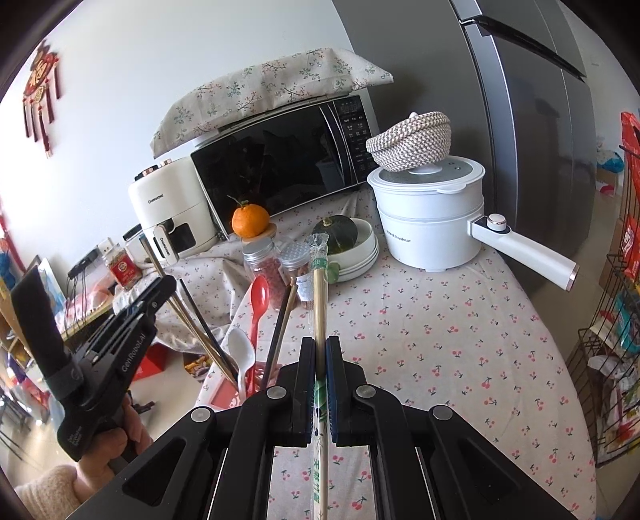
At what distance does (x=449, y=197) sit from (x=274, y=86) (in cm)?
44.9

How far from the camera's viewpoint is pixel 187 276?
0.633 metres

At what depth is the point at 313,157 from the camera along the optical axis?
55.8 centimetres

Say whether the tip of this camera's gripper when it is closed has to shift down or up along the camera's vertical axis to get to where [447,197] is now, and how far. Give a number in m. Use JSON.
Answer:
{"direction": "up", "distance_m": 0.169}

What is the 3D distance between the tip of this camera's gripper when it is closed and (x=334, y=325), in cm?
30.1

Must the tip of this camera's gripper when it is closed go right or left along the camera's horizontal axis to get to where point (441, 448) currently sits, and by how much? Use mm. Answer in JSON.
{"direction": "right", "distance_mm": 32}

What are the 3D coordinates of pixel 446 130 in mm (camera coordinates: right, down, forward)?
(224, -271, 341)

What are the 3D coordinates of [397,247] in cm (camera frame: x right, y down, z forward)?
(14.8, -6.7, 46.6)

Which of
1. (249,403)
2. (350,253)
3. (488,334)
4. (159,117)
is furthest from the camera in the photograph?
(159,117)

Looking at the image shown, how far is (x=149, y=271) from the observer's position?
2.162ft

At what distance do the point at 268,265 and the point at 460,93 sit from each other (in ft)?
1.907

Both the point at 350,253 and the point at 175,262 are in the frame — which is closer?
the point at 350,253

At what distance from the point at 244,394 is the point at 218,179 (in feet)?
1.603

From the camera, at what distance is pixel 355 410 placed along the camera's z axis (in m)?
0.073

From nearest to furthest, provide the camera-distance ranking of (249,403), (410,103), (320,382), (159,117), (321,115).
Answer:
(249,403) → (320,382) → (321,115) → (410,103) → (159,117)

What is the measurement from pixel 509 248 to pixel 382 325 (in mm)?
247

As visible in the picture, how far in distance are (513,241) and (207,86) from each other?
0.681 meters

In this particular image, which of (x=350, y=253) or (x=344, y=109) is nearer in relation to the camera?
(x=350, y=253)

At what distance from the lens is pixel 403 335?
0.364 meters

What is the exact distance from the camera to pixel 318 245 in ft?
0.492

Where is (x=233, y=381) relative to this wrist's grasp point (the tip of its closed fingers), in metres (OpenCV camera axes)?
(-0.109, 0.085, 0.140)

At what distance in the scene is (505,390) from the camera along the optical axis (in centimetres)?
22.9

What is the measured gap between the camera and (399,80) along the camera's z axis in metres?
0.532

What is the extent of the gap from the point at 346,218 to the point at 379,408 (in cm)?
47.0

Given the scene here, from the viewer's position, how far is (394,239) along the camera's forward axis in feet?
1.499

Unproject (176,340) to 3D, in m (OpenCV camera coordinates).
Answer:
(-0.471, 0.191, 0.685)

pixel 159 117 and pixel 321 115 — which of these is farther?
pixel 159 117
